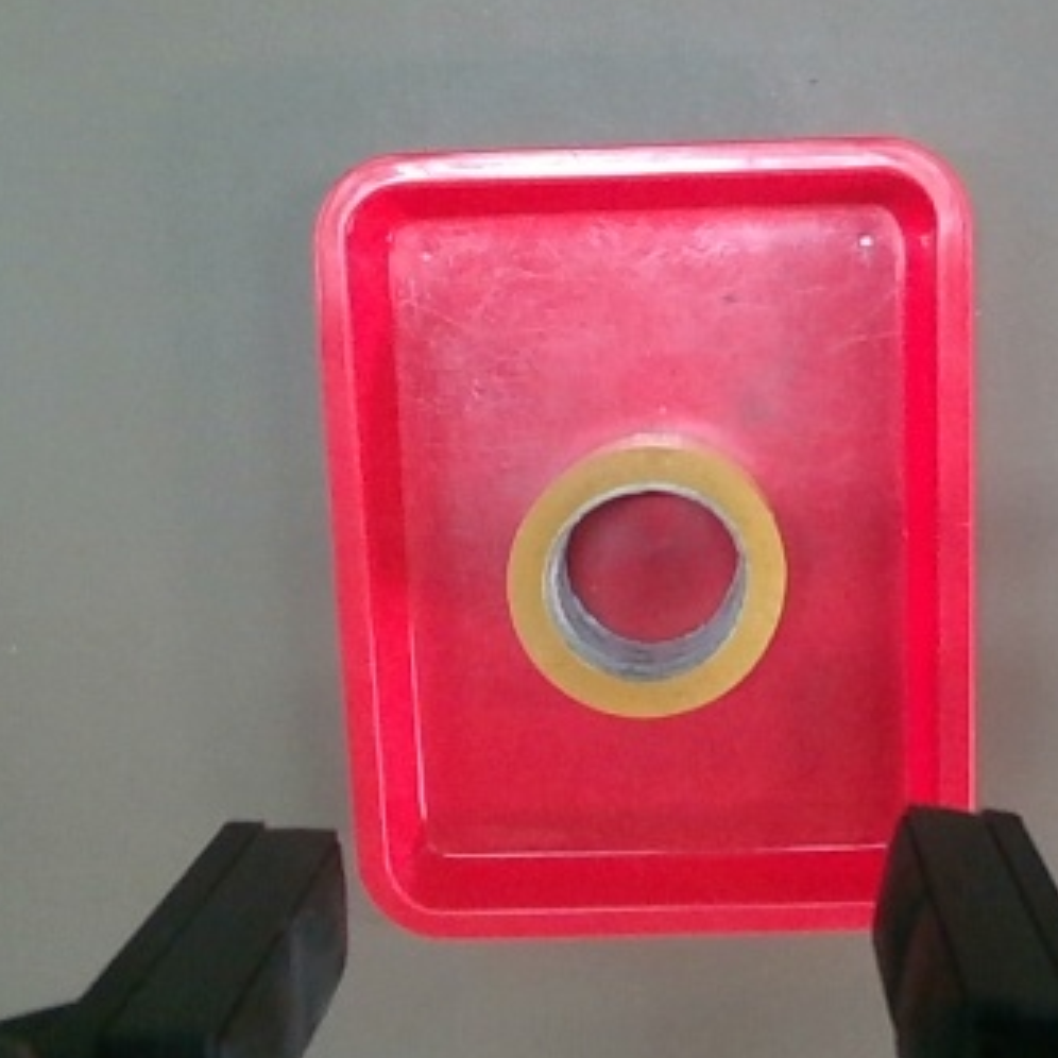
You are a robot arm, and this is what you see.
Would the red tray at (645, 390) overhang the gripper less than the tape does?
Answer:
No.
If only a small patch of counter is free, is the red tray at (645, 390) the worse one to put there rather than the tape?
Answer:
Yes.
